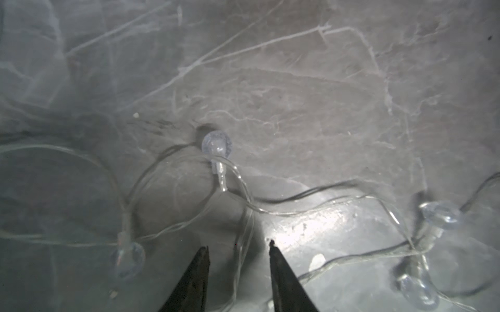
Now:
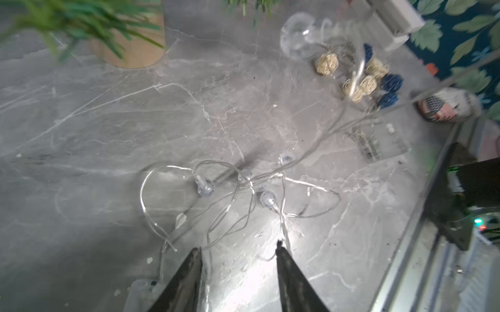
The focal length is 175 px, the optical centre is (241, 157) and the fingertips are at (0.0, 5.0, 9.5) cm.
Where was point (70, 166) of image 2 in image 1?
[193, 146]
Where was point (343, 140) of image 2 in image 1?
out of view
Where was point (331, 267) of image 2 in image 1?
out of view
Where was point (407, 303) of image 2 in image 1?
out of view
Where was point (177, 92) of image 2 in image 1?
[352, 47]
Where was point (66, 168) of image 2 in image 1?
[188, 149]
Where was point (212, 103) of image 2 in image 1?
[403, 79]
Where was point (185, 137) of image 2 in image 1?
[348, 135]
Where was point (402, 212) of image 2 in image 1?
out of view
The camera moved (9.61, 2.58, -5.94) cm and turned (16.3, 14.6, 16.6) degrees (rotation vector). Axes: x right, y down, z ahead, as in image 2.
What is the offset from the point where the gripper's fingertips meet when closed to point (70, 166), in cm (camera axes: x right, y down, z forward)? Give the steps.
In image 1: (193, 146)
Lens distortion: small
Without the rotation = (193, 146) rotated by (-16.3, -14.6, -16.6) degrees = (144, 222)
Parallax in x = 144 − 70 = 74 px
Pixels from centre = 144 − 241 = -97 px
Depth = (focal length × move right − pixels from centre × move ahead) / parallax = (175 × 9.61 − (-97) × (-5.94)) / 74 = (1681.75 − 576.18) / 74 = 1105.57 / 74 = 14.9 cm
Right of the camera = (x − centre x) × depth / focal length = (70 − 241) × 14.9 / 175 = -14.6 cm
Down from the camera = (y − centre y) × depth / focal length = (166 − 157) × 14.9 / 175 = 0.8 cm
From the fingertips = (right, down, depth) − fingertips = (-14.6, 0.8, 14.9) − (0.0, 5.0, 9.5) = (-14.6, -4.2, 5.4) cm
Would the fingertips close on that exact spot? no
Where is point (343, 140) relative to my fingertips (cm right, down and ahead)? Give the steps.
In image 1: out of view, so can't triangulate
Estimated depth ≈ 25.4 cm
Right of the camera ≈ 14.8 cm
Down from the camera ≈ -2.3 cm
From the fingertips = (right, down, depth) − fingertips = (14.8, -2.3, 25.4) − (0.0, 5.0, 9.5) = (14.8, -7.3, 15.9) cm
Would the fingertips close on that exact spot? no
